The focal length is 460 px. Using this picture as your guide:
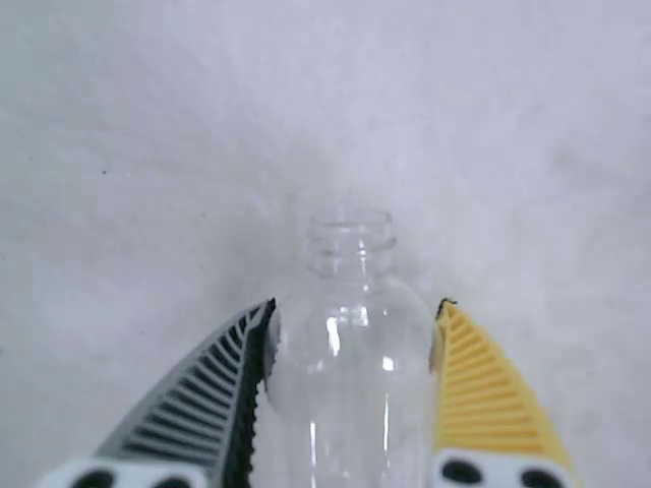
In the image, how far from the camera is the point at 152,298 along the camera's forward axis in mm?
137

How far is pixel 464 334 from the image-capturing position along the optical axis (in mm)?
112

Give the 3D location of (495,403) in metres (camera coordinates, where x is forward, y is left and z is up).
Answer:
(0.092, -0.034, -0.031)

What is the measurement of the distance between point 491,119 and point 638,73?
42 millimetres

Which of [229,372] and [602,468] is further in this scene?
[602,468]

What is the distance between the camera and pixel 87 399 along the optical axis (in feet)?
0.455

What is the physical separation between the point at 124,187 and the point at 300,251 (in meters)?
0.053

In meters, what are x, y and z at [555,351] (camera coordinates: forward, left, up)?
(0.137, -0.068, -0.032)

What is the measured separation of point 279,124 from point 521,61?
0.223 feet

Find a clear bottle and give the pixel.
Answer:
(351, 376)

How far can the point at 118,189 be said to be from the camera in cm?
13.0

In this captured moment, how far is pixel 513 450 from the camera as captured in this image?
3.17 inches

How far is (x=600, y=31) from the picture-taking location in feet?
0.406

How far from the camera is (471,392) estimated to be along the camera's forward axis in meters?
0.095

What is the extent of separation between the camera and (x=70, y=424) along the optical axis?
14.1 centimetres

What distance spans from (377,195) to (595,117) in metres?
0.063
